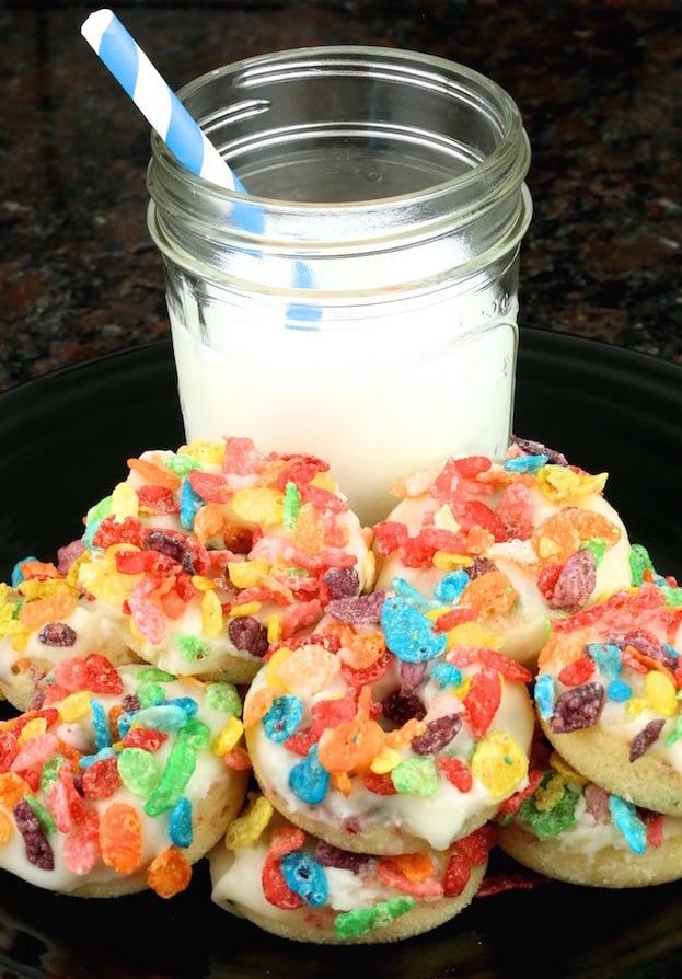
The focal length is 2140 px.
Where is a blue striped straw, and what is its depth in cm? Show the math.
Position in the image: (180, 130)
Endpoints: (92, 14), (318, 327)
Apparent size = √((318 − 92)² + (327 − 14)²) = 386 px
Real size ≈ 7.2 cm
Depth = focal length × real size ÷ apparent size = 2140 × 7.2 ÷ 386 = 39.9 cm
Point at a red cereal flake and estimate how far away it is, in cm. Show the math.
Position in the image: (275, 873)
Endpoints: (278, 907), (285, 827)
Apparent size = √((285 − 278)² + (907 − 827)²) = 80 px
Real size ≈ 1.4 cm
Depth = focal length × real size ÷ apparent size = 2140 × 1.4 ÷ 80 = 37.5 cm
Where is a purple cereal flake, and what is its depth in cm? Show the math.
Position in the image: (33, 837)
Endpoints: (19, 801), (47, 870)
Apparent size = √((47 − 19)² + (870 − 801)²) = 74 px
Real size ≈ 1.3 cm
Depth = focal length × real size ÷ apparent size = 2140 × 1.3 ÷ 74 = 37.6 cm
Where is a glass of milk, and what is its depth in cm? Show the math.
Position in the image: (348, 263)
Endpoints: (338, 46), (365, 522)
Apparent size = √((365 − 338)² + (522 − 46)²) = 477 px
Real size ≈ 9.3 cm
Depth = focal length × real size ÷ apparent size = 2140 × 9.3 ÷ 477 = 41.7 cm
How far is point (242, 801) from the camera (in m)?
0.373
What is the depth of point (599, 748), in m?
0.354
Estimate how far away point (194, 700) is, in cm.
37.2
